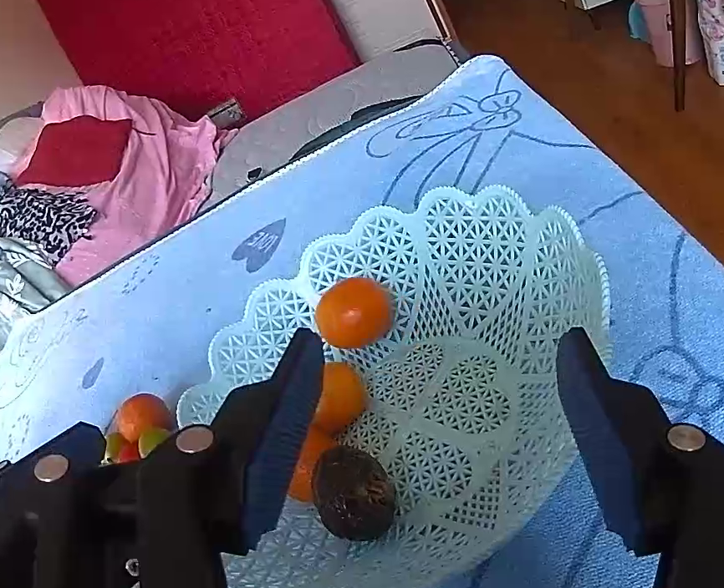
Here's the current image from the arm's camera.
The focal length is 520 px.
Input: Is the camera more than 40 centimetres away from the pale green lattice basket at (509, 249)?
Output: no
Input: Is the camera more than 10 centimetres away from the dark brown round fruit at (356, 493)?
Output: yes
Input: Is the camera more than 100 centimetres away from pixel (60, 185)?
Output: yes
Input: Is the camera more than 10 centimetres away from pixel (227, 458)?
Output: no
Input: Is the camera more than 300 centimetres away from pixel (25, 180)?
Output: no
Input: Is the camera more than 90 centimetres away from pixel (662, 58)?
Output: yes
